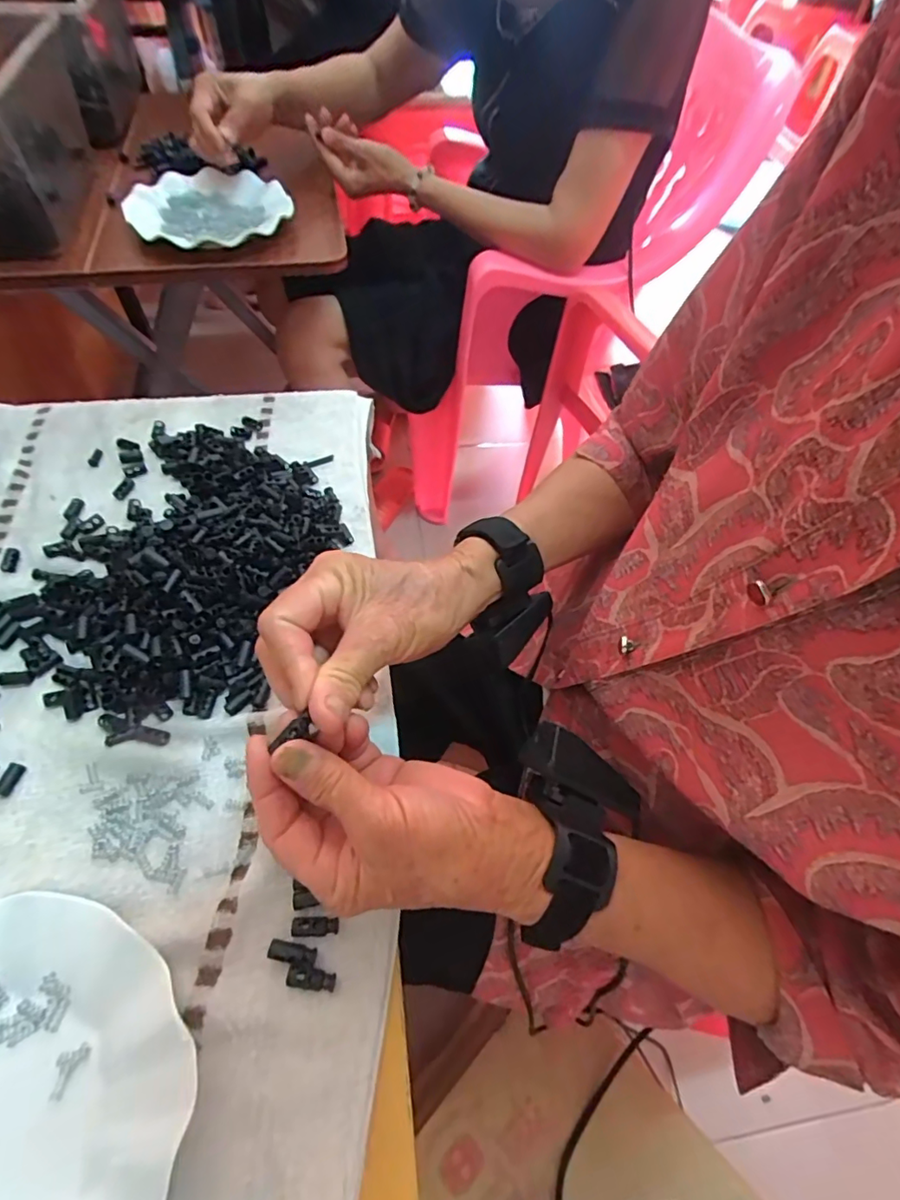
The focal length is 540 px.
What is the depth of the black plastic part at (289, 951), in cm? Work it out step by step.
Edge pixels: (268, 947), (316, 958)
Real size ≈ 2.6 cm
Size in the image = sqrt((316 - 268)^2 + (958 - 947)^2) = 49 px
Distance = focal length * real size / size in the image = 540 * 2.6 / 49 = 28.7 cm
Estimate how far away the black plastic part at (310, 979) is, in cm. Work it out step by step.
Edge pixels: (286, 975), (336, 981)
Real size ≈ 2.6 cm
Size in the image = sqrt((336 - 286)^2 + (981 - 975)^2) = 50 px
Distance = focal length * real size / size in the image = 540 * 2.6 / 50 = 28.1 cm
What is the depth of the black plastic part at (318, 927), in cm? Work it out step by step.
Edge pixels: (290, 927), (339, 925)
Real size ≈ 2.6 cm
Size in the image = sqrt((339 - 290)^2 + (927 - 925)^2) = 49 px
Distance = focal length * real size / size in the image = 540 * 2.6 / 49 = 28.7 cm
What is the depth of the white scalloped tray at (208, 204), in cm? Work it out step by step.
Edge pixels: (121, 212), (294, 204)
Real size ≈ 20.8 cm
Size in the image = sqrt((294 - 121)^2 + (212 - 204)^2) = 173 px
Distance = focal length * real size / size in the image = 540 * 20.8 / 173 = 64.9 cm
